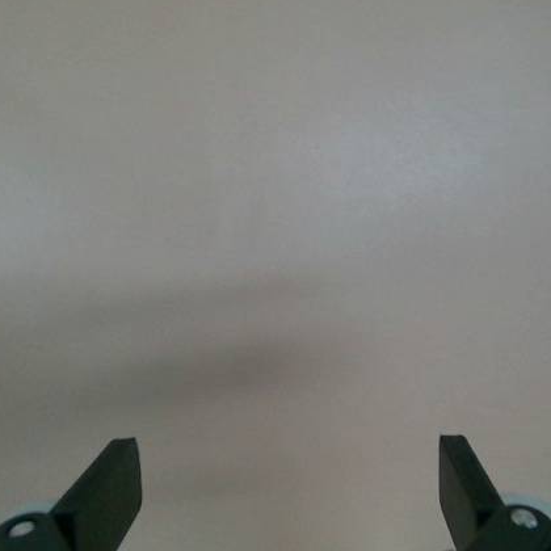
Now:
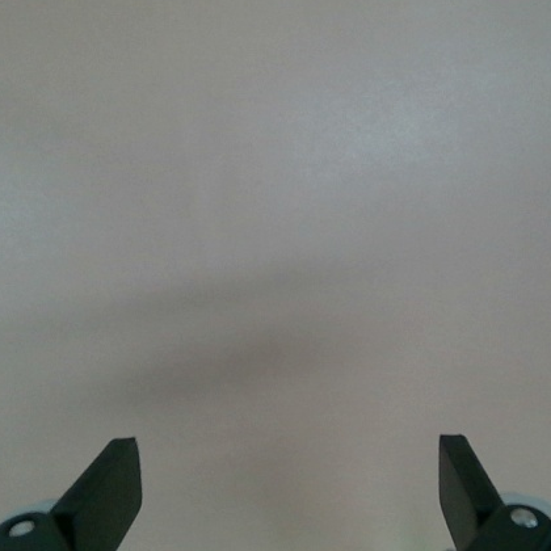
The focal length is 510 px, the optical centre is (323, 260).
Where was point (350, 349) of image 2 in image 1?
[372, 396]
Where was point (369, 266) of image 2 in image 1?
[399, 309]
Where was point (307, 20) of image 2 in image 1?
[353, 43]
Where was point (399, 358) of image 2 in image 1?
[424, 410]
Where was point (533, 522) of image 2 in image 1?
on the gripper
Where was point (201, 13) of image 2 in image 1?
[240, 28]
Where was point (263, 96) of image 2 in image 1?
[299, 119]
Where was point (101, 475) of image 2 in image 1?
on the gripper
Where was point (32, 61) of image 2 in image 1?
[56, 64]
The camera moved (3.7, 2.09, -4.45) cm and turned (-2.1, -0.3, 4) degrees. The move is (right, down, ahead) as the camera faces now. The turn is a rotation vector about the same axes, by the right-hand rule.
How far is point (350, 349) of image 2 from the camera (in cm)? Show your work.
Match in image 1: (372, 396)
Lens distortion: small
Without the rotation = (372, 396) rotated by (2.1, 0.3, -4) degrees = (383, 372)
Shift in x = 383 - 350 = 33 px
Pixels from centre = 383 - 323 = 60 px
Depth = (focal length * move right - pixels from centre * move ahead) / shift = (510 * 3.7 - 60 * (-4.45)) / 33 = (1887 - (-267)) / 33 = 2154 / 33 = 65.3 cm
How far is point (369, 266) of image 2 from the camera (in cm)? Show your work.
Match in image 1: (399, 309)
Lens distortion: small
Without the rotation = (399, 309) rotated by (2.1, 0.3, -4) degrees = (404, 285)
Shift in x = 404 - 369 = 35 px
Pixels from centre = 404 - 323 = 81 px
Depth = (focal length * move right - pixels from centre * move ahead) / shift = (510 * 3.7 - 81 * (-4.45)) / 35 = (1887 - (-360.45)) / 35 = 2247.45 / 35 = 64.2 cm
